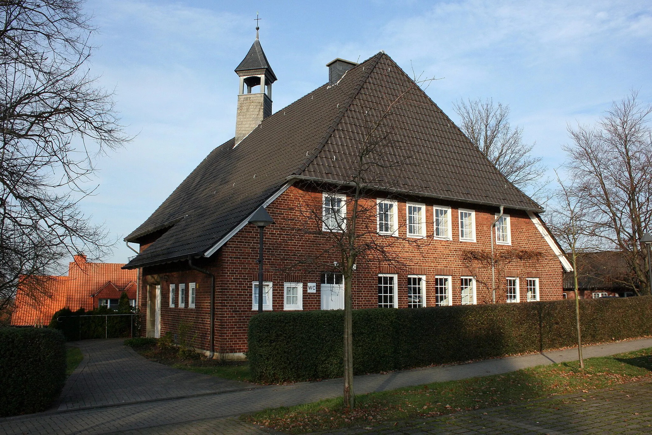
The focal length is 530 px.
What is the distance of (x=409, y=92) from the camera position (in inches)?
791

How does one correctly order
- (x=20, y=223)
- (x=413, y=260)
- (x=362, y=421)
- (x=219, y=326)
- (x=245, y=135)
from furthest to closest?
(x=245, y=135)
(x=413, y=260)
(x=219, y=326)
(x=20, y=223)
(x=362, y=421)

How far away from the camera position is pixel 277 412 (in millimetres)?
8117

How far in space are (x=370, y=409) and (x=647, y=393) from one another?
5.47 meters

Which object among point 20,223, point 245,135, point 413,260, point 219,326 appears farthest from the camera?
point 245,135

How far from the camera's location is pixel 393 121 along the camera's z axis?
18578mm

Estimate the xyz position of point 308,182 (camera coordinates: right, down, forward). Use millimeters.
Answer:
(-480, -959, 14344)

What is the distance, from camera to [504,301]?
1888 cm

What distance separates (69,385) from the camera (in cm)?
1144

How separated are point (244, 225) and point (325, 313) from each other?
161 inches

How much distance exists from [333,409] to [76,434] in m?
3.72

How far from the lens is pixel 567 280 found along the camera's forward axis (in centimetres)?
4241

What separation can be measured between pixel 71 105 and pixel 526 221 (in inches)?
648

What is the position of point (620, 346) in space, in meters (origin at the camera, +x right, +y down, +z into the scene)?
(9.36, 4.10, 16.77)

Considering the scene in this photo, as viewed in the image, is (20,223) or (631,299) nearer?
(20,223)

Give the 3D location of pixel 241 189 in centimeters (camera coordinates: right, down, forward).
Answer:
(-280, -94, 1745)

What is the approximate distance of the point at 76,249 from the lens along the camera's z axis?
33.9 ft

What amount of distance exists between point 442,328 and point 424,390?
3.87m

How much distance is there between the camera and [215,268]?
14703 millimetres

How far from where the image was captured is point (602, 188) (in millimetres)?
27578

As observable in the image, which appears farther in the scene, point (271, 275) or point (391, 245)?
point (271, 275)

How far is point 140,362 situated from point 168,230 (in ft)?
20.1

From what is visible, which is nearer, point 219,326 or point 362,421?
point 362,421
